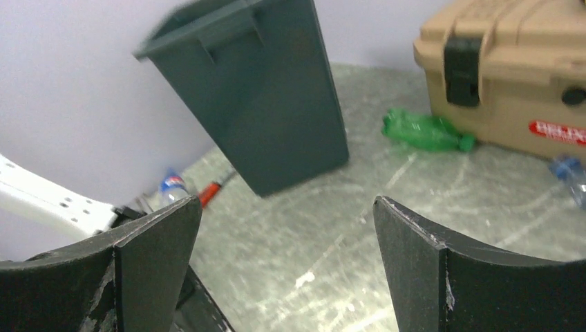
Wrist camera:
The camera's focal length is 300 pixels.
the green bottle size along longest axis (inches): 6.2
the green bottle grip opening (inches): 2.5
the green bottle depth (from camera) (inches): 21.3
